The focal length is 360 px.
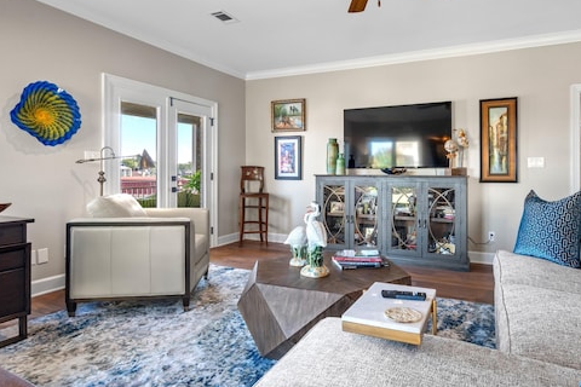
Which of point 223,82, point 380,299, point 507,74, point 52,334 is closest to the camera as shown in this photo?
point 380,299

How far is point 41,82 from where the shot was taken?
3070mm

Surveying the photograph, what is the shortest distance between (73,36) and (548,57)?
4.63 m

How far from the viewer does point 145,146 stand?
3.99m

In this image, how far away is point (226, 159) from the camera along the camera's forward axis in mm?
5106

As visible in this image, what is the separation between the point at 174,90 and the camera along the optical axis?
4284 mm

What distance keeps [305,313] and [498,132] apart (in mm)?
3209

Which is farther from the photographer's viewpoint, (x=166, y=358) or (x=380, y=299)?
(x=166, y=358)

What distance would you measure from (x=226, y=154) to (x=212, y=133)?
1.25 feet

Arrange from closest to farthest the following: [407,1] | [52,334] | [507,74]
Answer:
[52,334]
[407,1]
[507,74]

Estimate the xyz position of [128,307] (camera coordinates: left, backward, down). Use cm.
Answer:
(116, -276, 83)

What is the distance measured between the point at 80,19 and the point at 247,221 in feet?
9.48

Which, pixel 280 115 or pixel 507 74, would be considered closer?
pixel 507 74

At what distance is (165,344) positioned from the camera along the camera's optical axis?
85.1 inches

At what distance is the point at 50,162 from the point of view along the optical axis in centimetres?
320

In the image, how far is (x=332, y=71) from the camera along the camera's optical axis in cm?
469

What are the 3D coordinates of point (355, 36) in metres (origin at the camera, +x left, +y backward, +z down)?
(-0.70, -3.70, -1.68)

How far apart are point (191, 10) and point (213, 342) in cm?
278

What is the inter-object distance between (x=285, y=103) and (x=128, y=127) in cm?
209

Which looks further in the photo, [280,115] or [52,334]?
[280,115]

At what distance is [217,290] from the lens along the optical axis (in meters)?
3.07

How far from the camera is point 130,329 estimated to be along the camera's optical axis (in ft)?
7.80

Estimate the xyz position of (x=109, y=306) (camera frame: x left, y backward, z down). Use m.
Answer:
(1.31, -2.79, 0.82)
